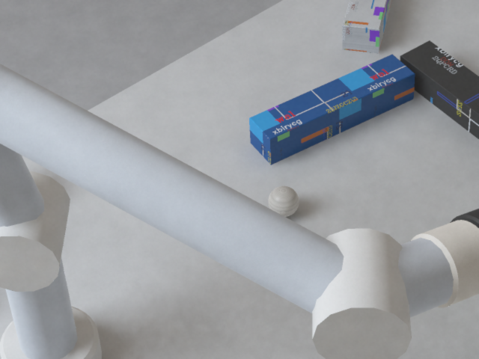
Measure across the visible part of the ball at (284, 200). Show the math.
Actual size ≈ 3.2 cm
Edge pixels: (270, 193), (297, 206)
Size in pixels = √((297 − 270)² + (206 − 193)²) = 30 px
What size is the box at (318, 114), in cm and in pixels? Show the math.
Actual size ≈ 20.4 cm
Edge pixels: (252, 144), (412, 72)
Size in pixels = √((412 − 252)² + (144 − 72)²) = 175 px
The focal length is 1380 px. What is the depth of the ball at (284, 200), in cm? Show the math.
Depth = focal length × actual size / size in pixels = 1380 × 3.2 / 30 = 147.2 cm
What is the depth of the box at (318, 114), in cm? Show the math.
Depth = focal length × actual size / size in pixels = 1380 × 20.4 / 175 = 160.9 cm
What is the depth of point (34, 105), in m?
1.069
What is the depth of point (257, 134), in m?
1.549
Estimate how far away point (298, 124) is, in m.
1.537
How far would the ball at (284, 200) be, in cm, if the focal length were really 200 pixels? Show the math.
Depth = focal length × actual size / size in pixels = 200 × 3.2 / 30 = 21.3 cm
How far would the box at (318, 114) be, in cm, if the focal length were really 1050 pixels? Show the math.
Depth = focal length × actual size / size in pixels = 1050 × 20.4 / 175 = 122.4 cm
